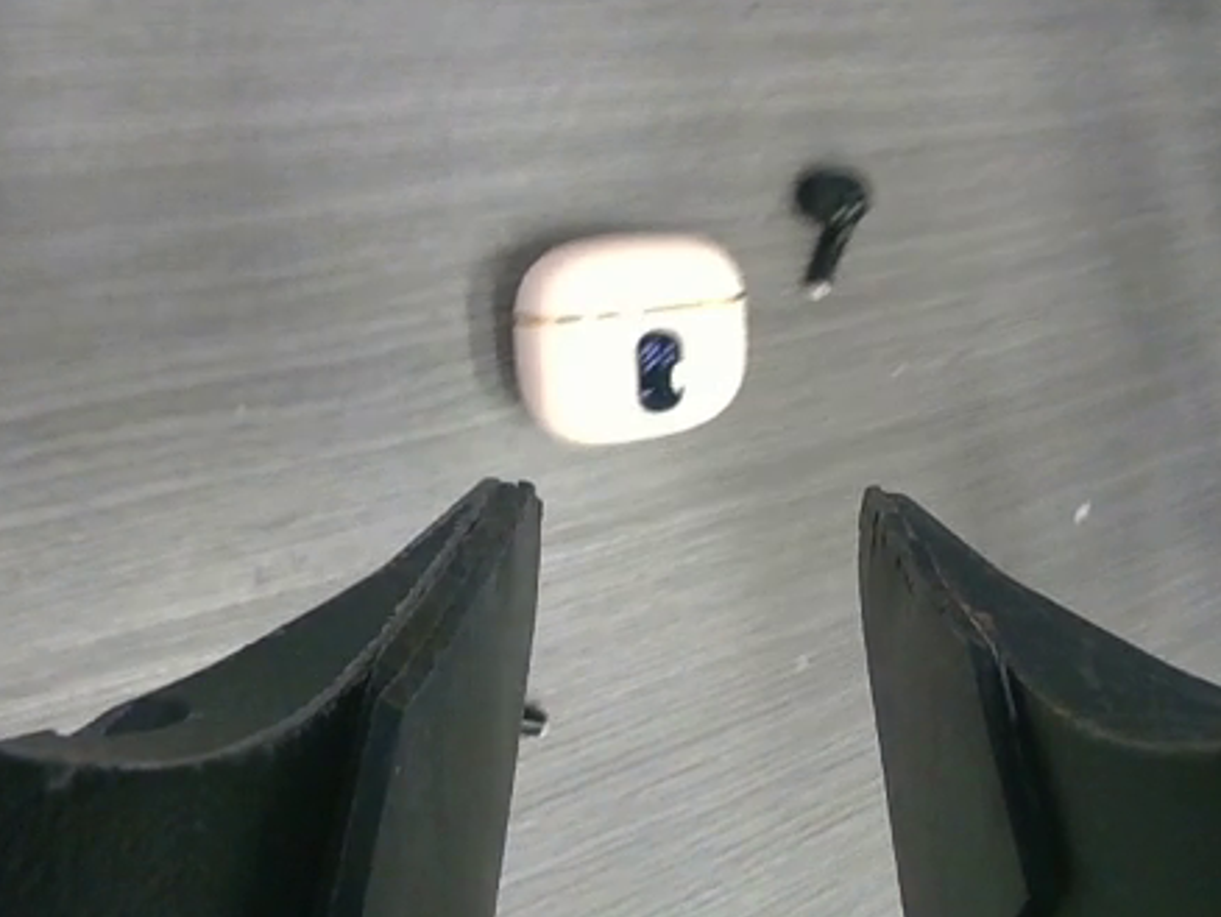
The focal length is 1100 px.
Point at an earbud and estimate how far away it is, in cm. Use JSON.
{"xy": [829, 210], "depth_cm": 27.2}
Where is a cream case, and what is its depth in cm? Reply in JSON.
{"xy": [631, 338], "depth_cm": 23.2}
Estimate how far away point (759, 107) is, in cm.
26.7
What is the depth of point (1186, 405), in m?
0.374
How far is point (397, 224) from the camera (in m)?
0.226
